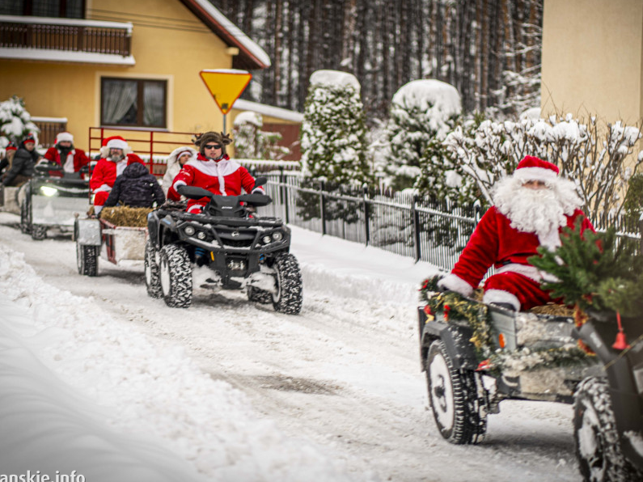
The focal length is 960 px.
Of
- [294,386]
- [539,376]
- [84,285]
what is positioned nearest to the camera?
[539,376]

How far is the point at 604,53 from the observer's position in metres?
16.4

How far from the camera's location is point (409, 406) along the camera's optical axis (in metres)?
6.50

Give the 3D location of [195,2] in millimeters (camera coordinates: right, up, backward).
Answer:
(-3988, 7558, -30315)

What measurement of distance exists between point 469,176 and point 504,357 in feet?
31.5

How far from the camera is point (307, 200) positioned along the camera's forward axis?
18382mm

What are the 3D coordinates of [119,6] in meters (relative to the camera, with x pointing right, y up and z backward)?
(-6.60, 7.65, -31.41)

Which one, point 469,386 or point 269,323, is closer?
point 469,386

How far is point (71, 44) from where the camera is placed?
31.4m

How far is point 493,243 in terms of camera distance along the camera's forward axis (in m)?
5.76

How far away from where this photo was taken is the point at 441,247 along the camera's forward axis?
12.7 m

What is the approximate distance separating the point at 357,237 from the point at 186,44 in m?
17.9

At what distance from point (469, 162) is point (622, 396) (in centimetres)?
867

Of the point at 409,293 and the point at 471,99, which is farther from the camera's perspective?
the point at 471,99

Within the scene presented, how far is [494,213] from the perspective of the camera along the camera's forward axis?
5.79 metres

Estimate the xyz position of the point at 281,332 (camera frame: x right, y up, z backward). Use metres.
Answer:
(-0.39, -0.88, -9.21)

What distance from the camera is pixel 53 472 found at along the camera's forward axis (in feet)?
14.1

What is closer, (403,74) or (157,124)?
(157,124)

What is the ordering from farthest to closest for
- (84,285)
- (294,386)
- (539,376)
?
(84,285)
(294,386)
(539,376)

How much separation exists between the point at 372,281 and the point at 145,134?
68.2 feet

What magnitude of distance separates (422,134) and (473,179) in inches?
257

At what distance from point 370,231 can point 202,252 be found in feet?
16.4

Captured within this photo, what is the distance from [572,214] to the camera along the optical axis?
231 inches
